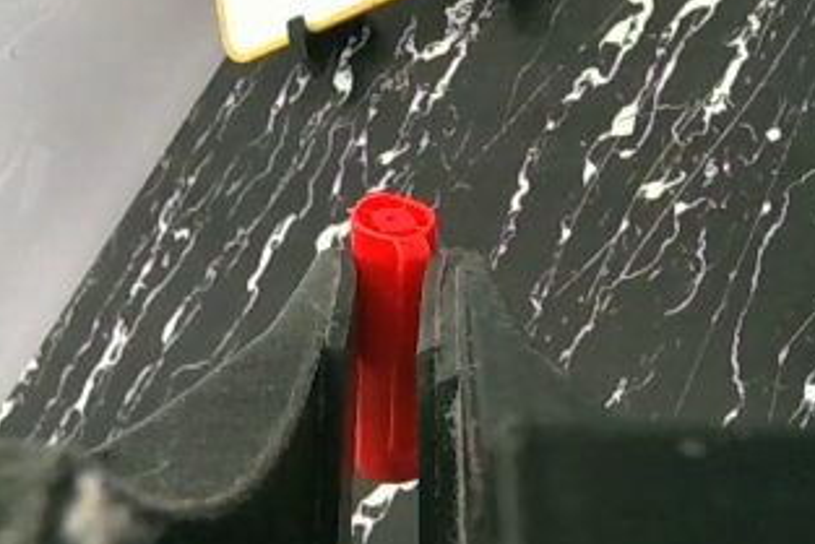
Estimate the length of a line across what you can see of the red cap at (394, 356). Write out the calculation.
Real span: about 4.4 cm
Endpoints: (394, 196), (394, 480)
Span in pixels = 480 - 196 = 284 px
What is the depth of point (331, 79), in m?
0.683
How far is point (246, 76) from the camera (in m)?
0.769
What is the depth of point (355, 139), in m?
0.622
